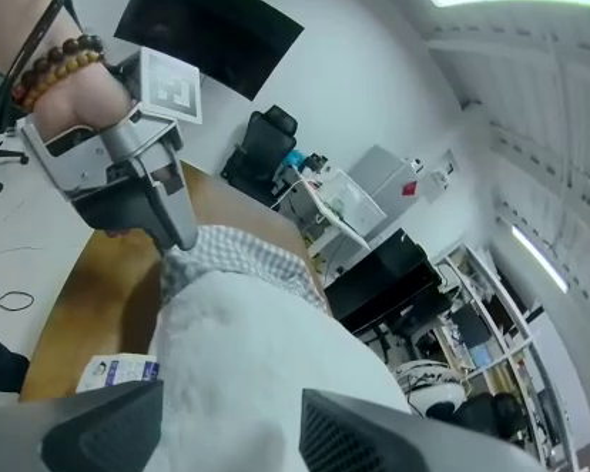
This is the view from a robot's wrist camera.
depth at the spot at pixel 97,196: 14.8 centimetres
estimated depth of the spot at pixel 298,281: 46.3 centimetres
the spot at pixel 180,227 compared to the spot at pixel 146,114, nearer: the spot at pixel 146,114
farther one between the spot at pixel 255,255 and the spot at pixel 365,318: the spot at pixel 365,318
